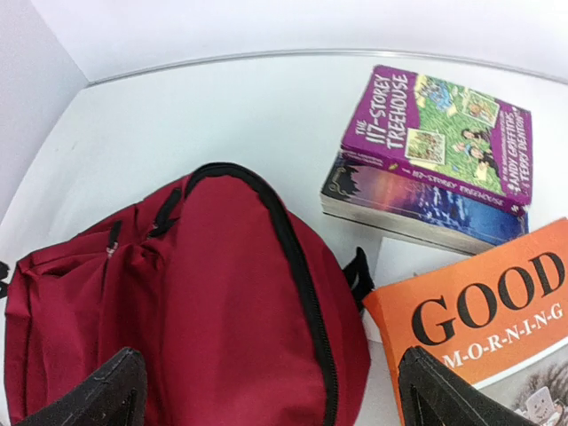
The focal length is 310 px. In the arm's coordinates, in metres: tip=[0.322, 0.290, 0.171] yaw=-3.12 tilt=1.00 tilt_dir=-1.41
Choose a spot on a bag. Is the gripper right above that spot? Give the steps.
Bag: pixel (195, 310)
Spot straight below the gripper: (310, 368)
Error right in the image ≈ -0.077 m
Error up in the image ≈ 0.040 m
Image right, in the arm's axes = (cos(yaw), sin(yaw)) = (cos(-3.12), sin(-3.12)) = (-1.000, -0.022)
Image up, in the arm's axes = (-sin(yaw), cos(yaw)) = (0.022, -1.000)
Move = error right × image right + error up × image up = -0.077 × (-1.000, -0.022) + 0.040 × (0.022, -1.000) = (0.078, -0.038) m
Target = tip + move = (0.322, 0.290) + (0.078, -0.038) = (0.400, 0.252) m
Length of the move = √(0.078² + (-0.038)²) = 0.087 m
Lined up (within 0.02 m)? 0.087 ≥ 0.02, so no
